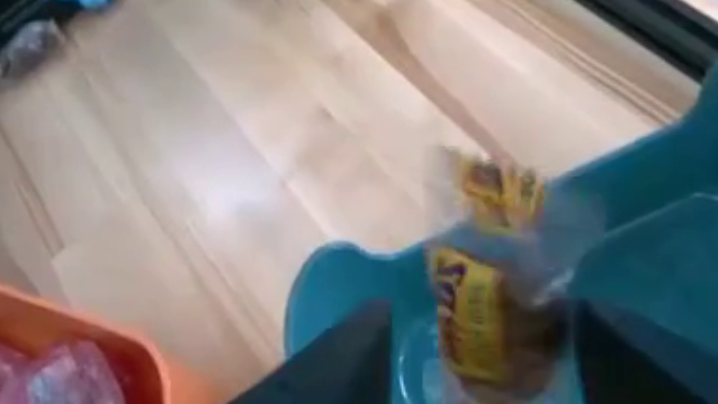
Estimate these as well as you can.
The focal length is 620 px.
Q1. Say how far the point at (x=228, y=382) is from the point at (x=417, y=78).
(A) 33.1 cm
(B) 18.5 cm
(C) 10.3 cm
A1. (B) 18.5 cm

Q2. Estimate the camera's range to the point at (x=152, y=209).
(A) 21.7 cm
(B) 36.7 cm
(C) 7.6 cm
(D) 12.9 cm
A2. (B) 36.7 cm

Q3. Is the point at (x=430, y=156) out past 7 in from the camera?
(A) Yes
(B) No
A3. (A) Yes

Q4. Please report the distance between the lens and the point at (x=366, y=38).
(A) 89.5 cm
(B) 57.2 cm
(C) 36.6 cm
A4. (C) 36.6 cm

